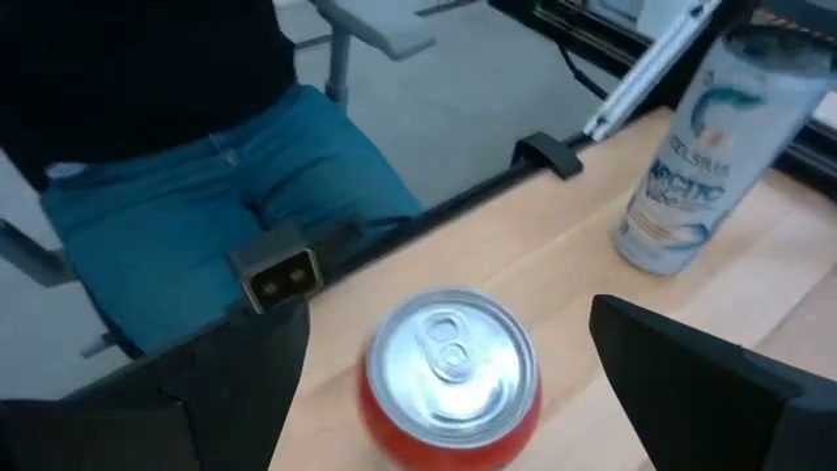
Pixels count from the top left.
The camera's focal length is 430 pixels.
Q1. If the end effector should aim straight at the pale can at pixel (701, 170), what in-plane move is needed?
A: right 0.151 meters; up 0.007 meters B: left 0.151 meters; up 0.007 meters
A1. A: right 0.151 meters; up 0.007 meters

Q2. am I lined up on the silver lid at pixel (450, 352) to within 0.014 meters
A: Yes B: No
A2. B: No

Q3. How far is the pale can at pixel (701, 170) beyond where the jaws currently end, along the gripper axis?
A: 0.142 meters B: 0.078 meters C: 0.042 meters
A3. A: 0.142 meters

Q4. How far in the gripper's pointing direction does the silver lid at pixel (450, 352) lie beyond the fingertips?
A4. 0.022 meters

